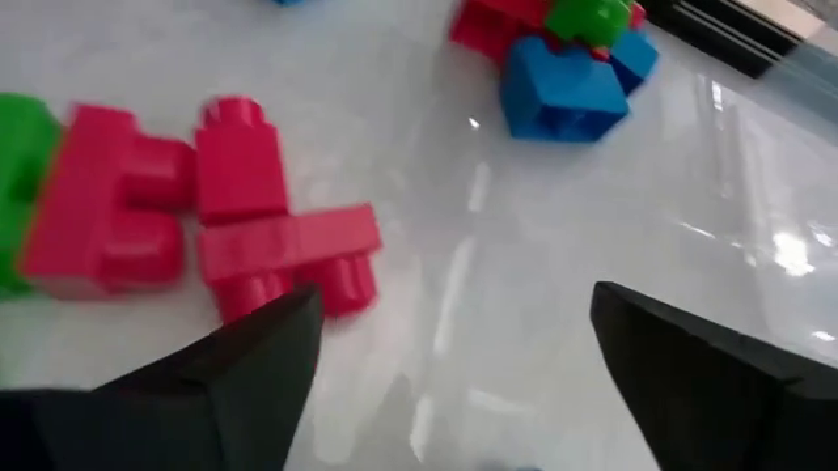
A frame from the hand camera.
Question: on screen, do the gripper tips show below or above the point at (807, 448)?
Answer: above

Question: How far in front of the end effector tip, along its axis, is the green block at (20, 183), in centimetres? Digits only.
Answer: 3.8

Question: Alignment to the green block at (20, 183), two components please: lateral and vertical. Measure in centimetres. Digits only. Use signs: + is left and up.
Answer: (13.9, 2.4)

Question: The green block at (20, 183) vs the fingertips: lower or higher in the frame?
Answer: higher

